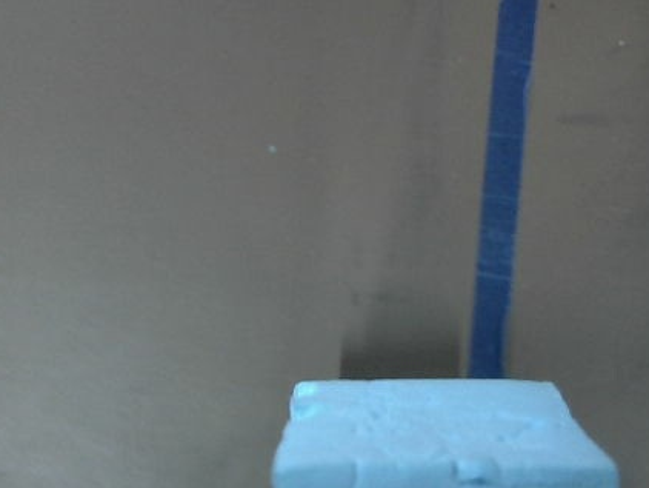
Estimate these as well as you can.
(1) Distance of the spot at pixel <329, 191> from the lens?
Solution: 7.4 inches
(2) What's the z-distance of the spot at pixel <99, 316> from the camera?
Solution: 7.6 inches
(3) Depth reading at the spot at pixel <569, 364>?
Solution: 7.4 inches
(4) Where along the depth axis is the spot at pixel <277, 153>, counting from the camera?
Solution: 7.4 inches
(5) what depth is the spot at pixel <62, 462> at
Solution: 7.7 inches
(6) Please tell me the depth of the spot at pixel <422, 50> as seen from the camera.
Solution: 7.3 inches
